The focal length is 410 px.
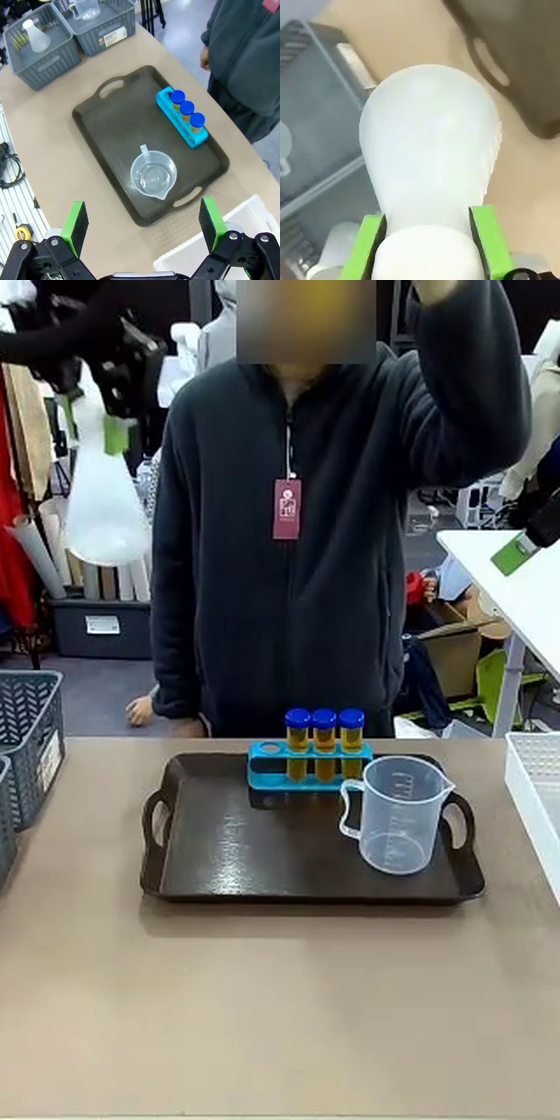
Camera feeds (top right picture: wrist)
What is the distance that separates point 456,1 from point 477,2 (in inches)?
1.20

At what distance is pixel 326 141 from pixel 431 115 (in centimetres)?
52.8

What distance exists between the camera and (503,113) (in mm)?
614

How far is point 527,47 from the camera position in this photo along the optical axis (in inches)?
22.81

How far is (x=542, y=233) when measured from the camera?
0.641 m

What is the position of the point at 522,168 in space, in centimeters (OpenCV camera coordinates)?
(16.0, 4.5, 62.7)

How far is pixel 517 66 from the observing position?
589mm

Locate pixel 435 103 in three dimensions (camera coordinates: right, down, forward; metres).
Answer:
(0.007, -0.018, 0.198)

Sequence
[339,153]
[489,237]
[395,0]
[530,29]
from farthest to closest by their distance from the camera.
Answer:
[339,153] → [395,0] → [530,29] → [489,237]

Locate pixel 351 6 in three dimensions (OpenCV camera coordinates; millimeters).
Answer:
(-110, -218, 638)

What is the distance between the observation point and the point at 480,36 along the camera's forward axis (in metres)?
0.593

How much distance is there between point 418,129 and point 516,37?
44.6 cm

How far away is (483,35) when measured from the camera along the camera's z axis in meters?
0.592

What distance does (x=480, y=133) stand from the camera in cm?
19.7

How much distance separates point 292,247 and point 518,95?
47.2cm

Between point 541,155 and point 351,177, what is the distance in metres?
0.318

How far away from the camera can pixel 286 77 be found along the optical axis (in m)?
0.687

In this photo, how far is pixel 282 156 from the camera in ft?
2.255

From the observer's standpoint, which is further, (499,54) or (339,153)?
(339,153)

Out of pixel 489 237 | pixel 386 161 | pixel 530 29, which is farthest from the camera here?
pixel 530 29

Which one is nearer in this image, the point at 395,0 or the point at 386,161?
the point at 386,161

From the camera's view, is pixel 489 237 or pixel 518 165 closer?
pixel 489 237

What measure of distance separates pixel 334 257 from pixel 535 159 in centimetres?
35.1
